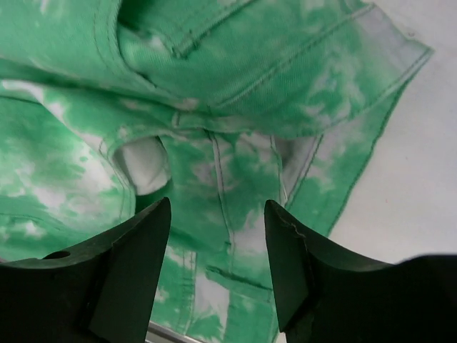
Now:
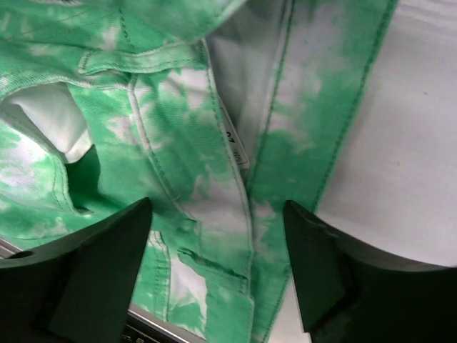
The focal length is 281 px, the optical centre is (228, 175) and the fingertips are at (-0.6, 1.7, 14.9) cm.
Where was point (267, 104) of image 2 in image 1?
[309, 159]
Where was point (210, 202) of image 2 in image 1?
[254, 230]
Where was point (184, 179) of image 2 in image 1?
[240, 212]
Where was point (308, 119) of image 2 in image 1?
[334, 170]
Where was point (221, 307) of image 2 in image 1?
[242, 316]
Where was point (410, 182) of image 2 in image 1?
[393, 214]
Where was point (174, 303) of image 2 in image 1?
[197, 316]
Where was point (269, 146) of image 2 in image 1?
[304, 188]
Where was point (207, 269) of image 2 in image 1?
[237, 283]
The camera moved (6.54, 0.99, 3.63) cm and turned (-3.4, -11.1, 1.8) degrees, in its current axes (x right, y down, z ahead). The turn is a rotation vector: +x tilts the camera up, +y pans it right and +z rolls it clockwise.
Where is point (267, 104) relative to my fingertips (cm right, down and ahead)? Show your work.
Same point in image 1: (309, 159)
Lens distortion: small
With the camera's turn undone = (309, 159) rotated by (3.4, 11.1, -1.8) degrees = (372, 137)
Parallax in x = 372 - 267 = 105 px
Pixels from centre = 372 - 228 = 144 px
Depth = (focal length × move right - pixels from centre × move ahead) / parallax = (281 × 6.54 - 144 × 3.63) / 105 = (1837.74 - 522.72) / 105 = 1315.02 / 105 = 12.5 cm
Right of the camera = (x - centre x) × depth / focal length = (267 - 228) × 12.5 / 281 = 1.7 cm
Down from the camera = (y - centre y) × depth / focal length = (104 - 175) × 12.5 / 281 = -3.2 cm
Offset = (right, down, depth) - fingertips = (1.7, -3.2, 12.5) - (-0.6, 1.7, 14.9) = (2.3, -4.9, -2.4) cm
Would the fingertips close on that exact spot? no
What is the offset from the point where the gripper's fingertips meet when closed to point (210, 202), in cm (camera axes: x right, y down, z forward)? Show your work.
Same point in image 1: (254, 230)
Lens distortion: small
With the camera's turn undone = (254, 230) rotated by (3.4, 11.1, -1.8) degrees = (312, 213)
Parallax in x = 312 - 210 = 102 px
Pixels from centre = 312 - 228 = 84 px
Depth = (focal length × move right - pixels from centre × move ahead) / parallax = (281 × 6.54 - 84 × 3.63) / 102 = (1837.74 - 304.92) / 102 = 1532.82 / 102 = 15.0 cm
Right of the camera = (x - centre x) × depth / focal length = (210 - 228) × 15.0 / 281 = -1.0 cm
Down from the camera = (y - centre y) × depth / focal length = (202 - 175) × 15.0 / 281 = 1.4 cm
Offset = (right, down, depth) - fingertips = (-1.0, 1.4, 15.0) - (-0.6, 1.7, 14.9) = (-0.4, -0.3, 0.1) cm
Would the fingertips close on that exact spot? yes
